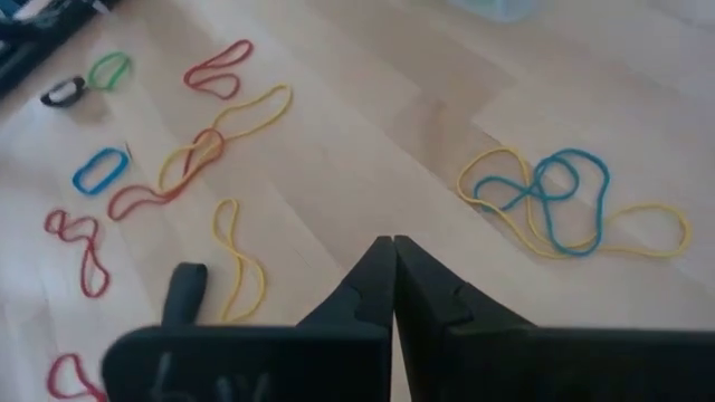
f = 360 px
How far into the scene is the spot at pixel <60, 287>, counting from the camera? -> 337 millimeters
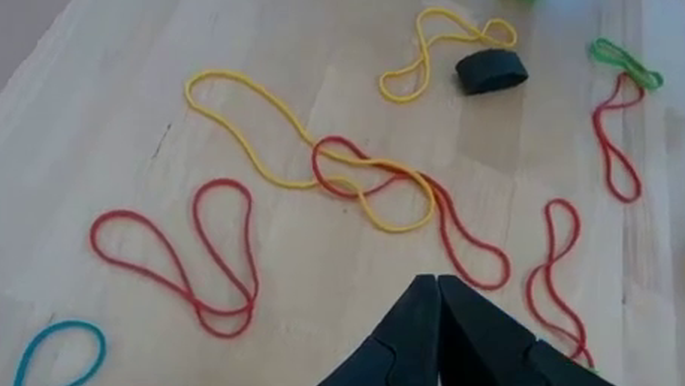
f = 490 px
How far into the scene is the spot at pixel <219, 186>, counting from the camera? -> 255 millimeters
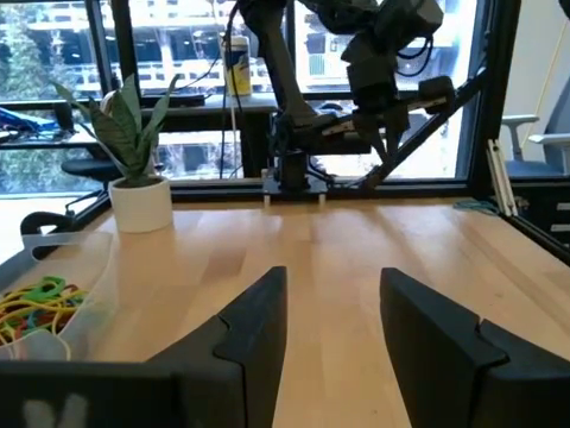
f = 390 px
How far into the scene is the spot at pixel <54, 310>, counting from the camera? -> 346 millimeters
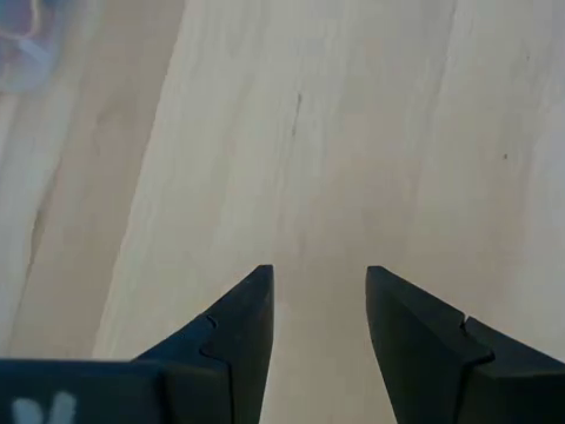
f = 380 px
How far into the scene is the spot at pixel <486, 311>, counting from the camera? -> 176 millimeters
